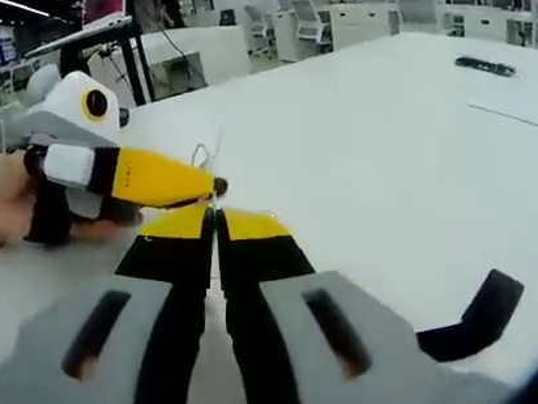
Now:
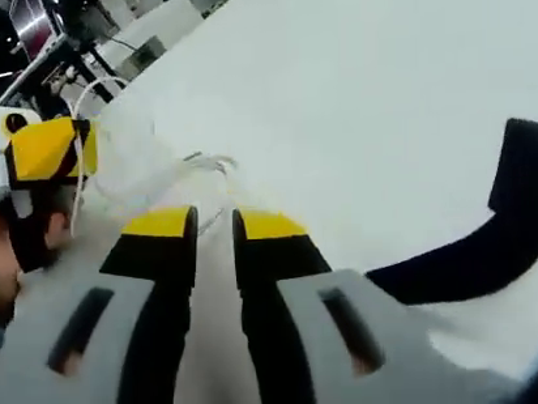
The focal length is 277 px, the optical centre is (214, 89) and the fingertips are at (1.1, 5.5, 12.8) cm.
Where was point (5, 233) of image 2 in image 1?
[30, 198]
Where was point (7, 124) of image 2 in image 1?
[87, 102]
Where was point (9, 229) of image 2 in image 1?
[37, 198]
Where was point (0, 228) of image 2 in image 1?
[26, 190]
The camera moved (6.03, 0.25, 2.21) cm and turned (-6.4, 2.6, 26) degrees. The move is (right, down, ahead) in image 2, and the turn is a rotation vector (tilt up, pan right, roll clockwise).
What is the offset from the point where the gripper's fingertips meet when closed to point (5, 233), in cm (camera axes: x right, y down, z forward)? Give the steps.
Match in image 1: (30, 198)
Lens distortion: too large to triangulate
Depth by eye ≈ 14.8 cm
Right of the camera ≈ -16.3 cm
Down from the camera ≈ 11.3 cm
From the fingertips = (right, down, depth) − fingertips = (-16.3, 11.3, 14.8) − (1.1, 5.5, 12.8) = (-17.4, 5.8, 2.0) cm
Between the fingers? no
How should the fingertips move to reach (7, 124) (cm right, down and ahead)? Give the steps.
Match in image 1: (87, 102)
Lens distortion: too large to triangulate
Depth by eye ≈ 17.3 cm
Right of the camera ≈ -16.4 cm
Down from the camera ≈ 2.8 cm
From the fingertips = (right, down, depth) − fingertips = (-16.4, 2.8, 17.3) − (1.1, 5.5, 12.8) = (-17.5, -2.7, 4.5) cm
Between the fingers? no
